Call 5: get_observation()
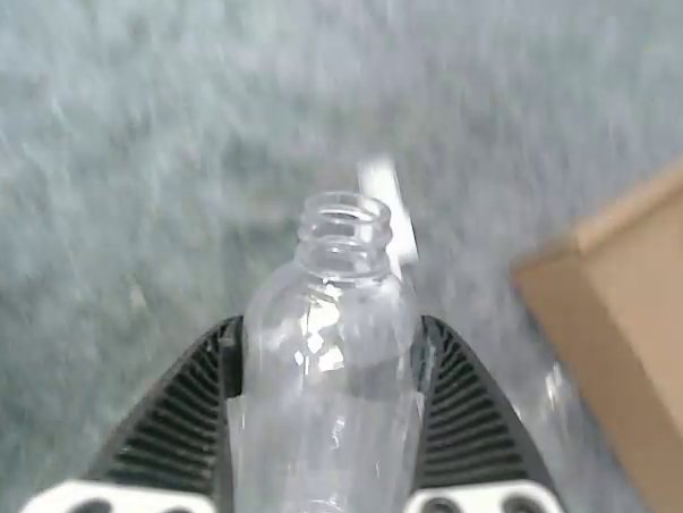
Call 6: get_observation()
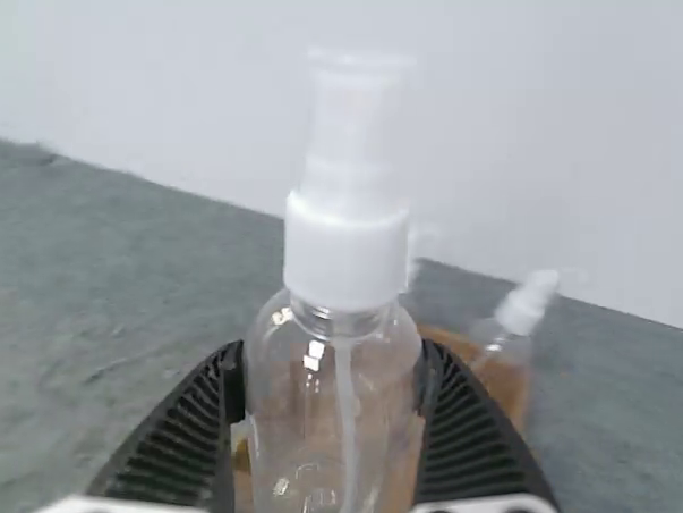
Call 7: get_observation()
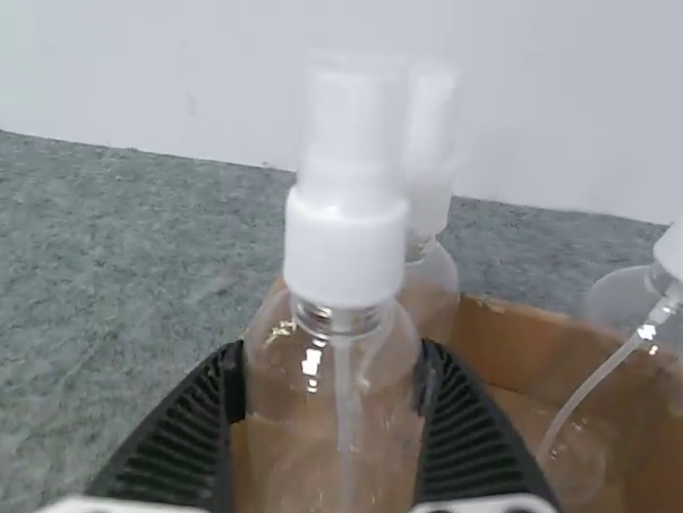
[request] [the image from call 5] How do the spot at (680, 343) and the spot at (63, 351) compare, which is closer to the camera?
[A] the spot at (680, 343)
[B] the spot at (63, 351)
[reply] B
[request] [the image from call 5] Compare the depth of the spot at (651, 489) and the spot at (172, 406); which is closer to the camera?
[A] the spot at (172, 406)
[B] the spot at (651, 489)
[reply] A
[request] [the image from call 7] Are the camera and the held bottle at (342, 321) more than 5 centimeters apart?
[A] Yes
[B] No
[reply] A
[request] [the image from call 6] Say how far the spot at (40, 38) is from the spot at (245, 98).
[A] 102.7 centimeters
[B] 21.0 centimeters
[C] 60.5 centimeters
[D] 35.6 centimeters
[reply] B
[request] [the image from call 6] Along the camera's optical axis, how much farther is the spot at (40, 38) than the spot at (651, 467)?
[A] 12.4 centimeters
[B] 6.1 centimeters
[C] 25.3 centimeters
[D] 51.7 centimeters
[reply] A
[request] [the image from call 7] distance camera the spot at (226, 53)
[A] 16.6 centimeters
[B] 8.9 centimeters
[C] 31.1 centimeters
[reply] C
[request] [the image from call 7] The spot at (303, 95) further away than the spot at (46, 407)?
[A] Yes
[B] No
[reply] A
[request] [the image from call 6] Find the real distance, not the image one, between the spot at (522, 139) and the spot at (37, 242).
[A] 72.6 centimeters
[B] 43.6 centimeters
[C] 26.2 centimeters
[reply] B
